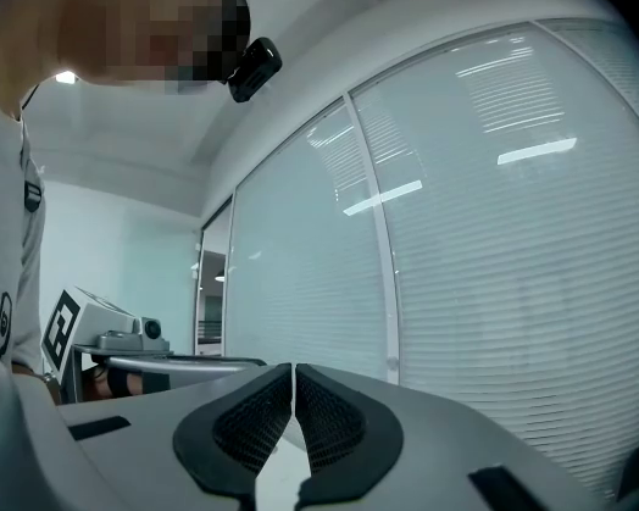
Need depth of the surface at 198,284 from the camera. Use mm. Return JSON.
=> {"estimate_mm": 1675}
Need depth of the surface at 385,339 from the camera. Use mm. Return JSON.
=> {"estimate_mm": 495}
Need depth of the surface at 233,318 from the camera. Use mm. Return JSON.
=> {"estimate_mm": 963}
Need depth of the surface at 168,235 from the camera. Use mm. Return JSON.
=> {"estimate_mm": 1568}
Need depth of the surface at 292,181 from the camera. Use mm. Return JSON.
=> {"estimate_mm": 918}
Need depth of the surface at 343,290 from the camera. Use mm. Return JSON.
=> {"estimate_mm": 618}
